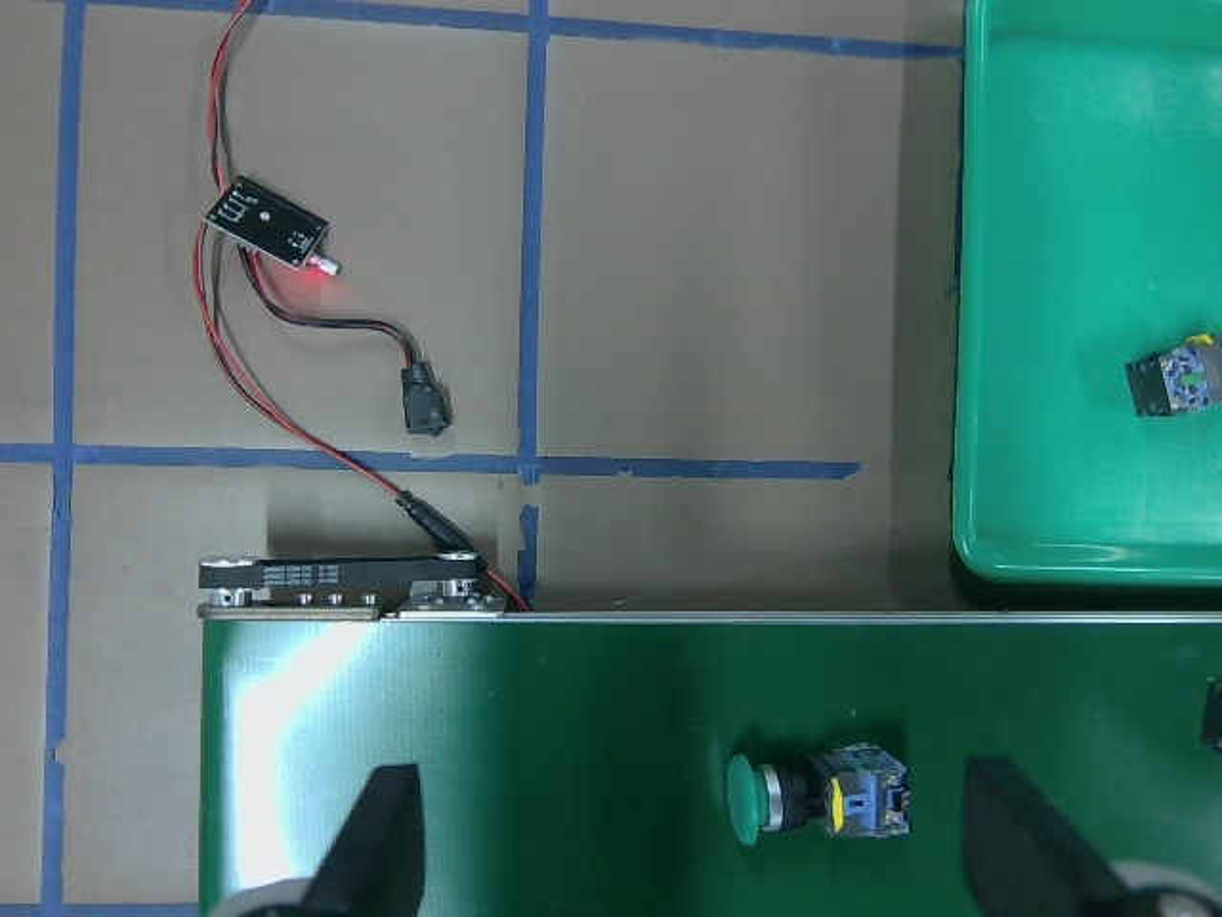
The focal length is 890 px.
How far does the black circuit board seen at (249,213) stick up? 2.1 centimetres
